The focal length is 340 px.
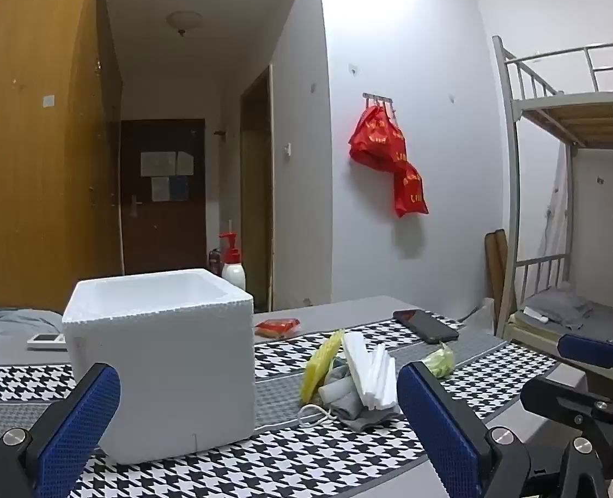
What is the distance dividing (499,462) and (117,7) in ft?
9.544

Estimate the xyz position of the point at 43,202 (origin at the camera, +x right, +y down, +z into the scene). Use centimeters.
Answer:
(-115.3, -23.0, 114.9)

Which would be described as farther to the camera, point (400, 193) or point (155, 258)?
point (155, 258)

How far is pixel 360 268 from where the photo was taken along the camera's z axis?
1.774 meters

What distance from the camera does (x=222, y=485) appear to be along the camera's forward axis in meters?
0.247

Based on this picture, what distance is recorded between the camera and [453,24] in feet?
6.450

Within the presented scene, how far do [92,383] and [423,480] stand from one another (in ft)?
1.014

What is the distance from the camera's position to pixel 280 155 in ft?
7.277

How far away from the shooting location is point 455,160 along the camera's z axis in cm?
203.6

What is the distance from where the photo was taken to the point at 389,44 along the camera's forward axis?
5.620 feet

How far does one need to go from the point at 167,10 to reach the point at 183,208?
7.810ft

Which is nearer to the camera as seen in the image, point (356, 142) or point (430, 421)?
point (430, 421)

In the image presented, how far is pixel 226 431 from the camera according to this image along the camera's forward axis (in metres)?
0.301

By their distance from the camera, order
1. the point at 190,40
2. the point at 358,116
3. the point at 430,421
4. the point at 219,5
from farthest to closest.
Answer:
the point at 190,40 → the point at 219,5 → the point at 358,116 → the point at 430,421

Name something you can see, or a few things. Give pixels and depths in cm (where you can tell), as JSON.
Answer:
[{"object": "bunk bed", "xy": [600, 126]}, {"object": "white foam box", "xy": [167, 368], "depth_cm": 26.2}, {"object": "green crumpled bag", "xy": [440, 359], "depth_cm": 45.3}, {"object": "yellow foam net", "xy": [320, 364]}]

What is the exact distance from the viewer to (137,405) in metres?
0.248

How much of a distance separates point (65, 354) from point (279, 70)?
2219 millimetres

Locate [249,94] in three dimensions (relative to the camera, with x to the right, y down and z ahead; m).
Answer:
(-0.465, -1.383, 2.741)
